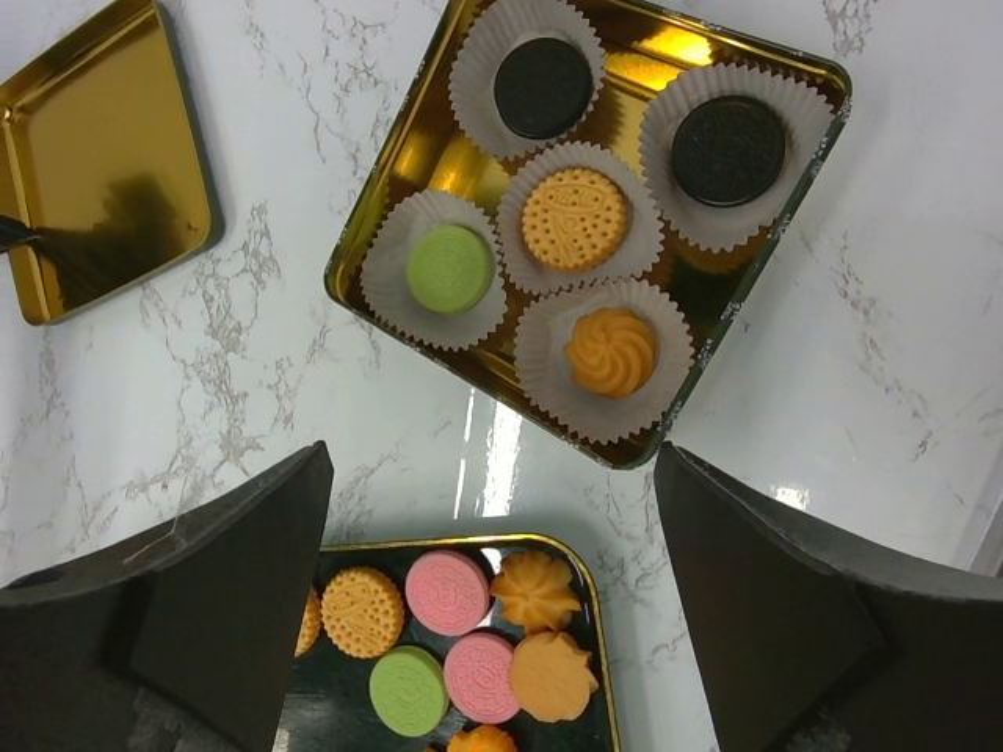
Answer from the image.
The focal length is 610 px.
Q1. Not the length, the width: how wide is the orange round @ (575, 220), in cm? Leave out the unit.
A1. 5.0

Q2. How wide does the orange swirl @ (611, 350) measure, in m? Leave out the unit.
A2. 0.039

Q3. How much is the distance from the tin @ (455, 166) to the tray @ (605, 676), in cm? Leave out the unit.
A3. 25.3

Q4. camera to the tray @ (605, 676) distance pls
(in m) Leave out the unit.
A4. 0.273

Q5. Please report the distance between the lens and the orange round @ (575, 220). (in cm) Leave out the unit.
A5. 28.3

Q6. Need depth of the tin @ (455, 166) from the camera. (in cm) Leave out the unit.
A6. 31.0

